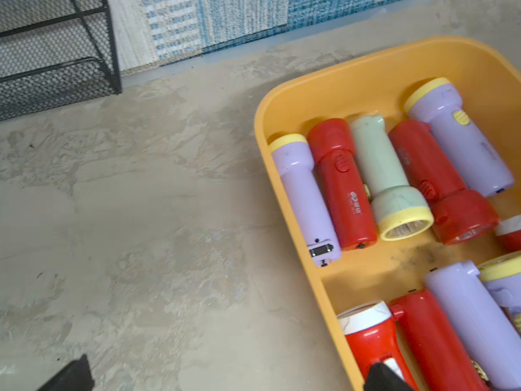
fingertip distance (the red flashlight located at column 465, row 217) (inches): 10.1
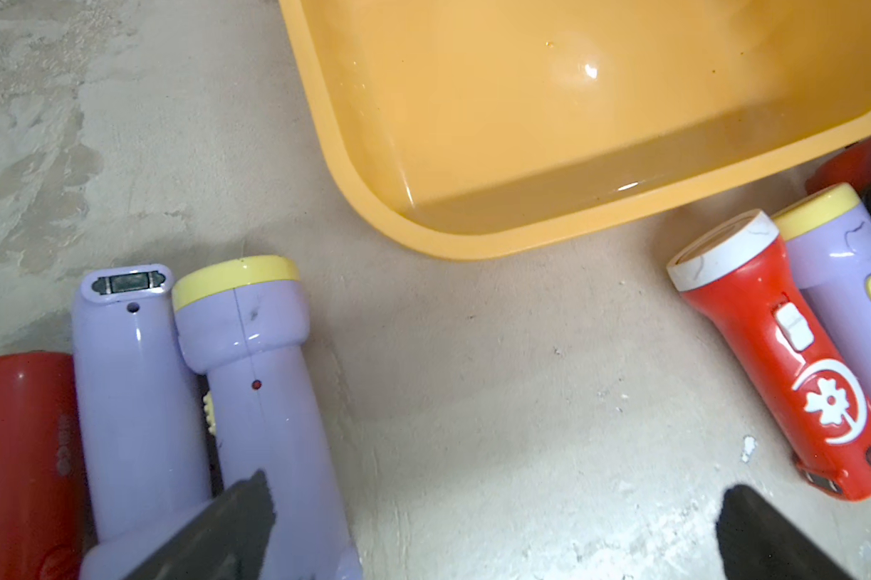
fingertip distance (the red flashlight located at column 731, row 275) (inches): 5.7
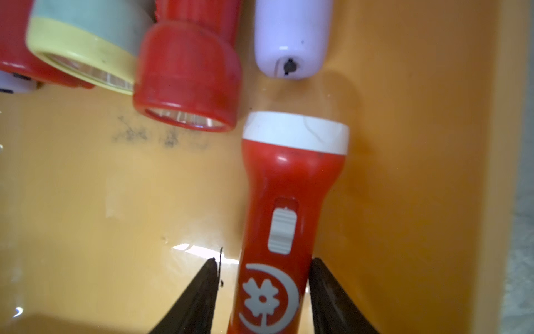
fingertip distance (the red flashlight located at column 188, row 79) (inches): 3.7
